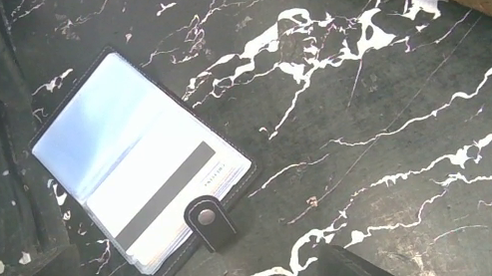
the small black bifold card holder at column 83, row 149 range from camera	30.8cm
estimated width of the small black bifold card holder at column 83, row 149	9.7cm
